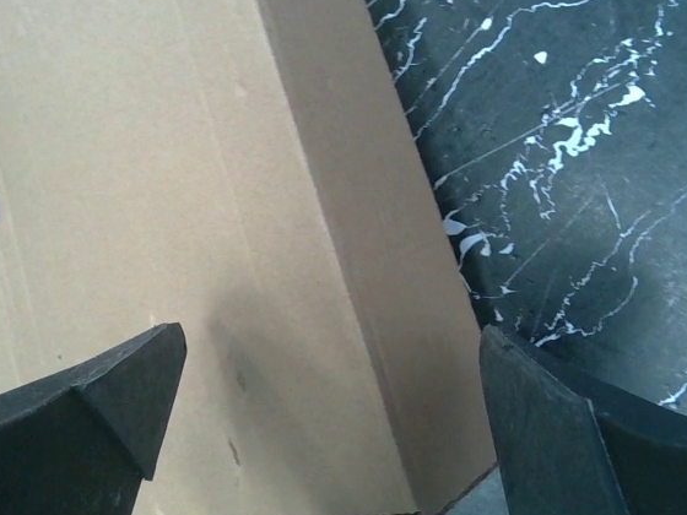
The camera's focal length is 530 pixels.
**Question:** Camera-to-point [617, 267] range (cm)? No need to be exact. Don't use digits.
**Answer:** Nineteen centimetres

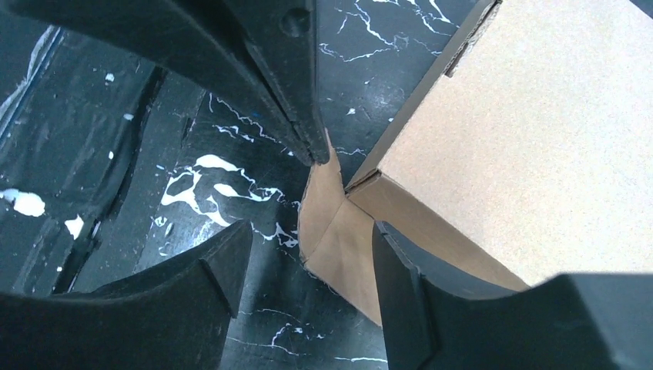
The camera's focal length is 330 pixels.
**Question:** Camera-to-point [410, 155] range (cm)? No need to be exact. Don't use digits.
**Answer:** Sixteen centimetres

